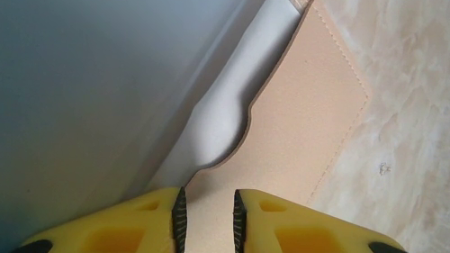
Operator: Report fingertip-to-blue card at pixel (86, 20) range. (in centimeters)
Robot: approximately 5.6 cm
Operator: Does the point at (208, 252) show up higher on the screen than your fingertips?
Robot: no
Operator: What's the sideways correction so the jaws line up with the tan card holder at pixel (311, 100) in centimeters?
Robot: right by 3.8 cm
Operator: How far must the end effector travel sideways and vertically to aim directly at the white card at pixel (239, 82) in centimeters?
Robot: right by 0.9 cm; up by 2.4 cm
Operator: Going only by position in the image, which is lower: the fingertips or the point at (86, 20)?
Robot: the fingertips
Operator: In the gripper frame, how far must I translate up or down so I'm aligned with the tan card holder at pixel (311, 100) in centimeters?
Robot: up by 0.5 cm
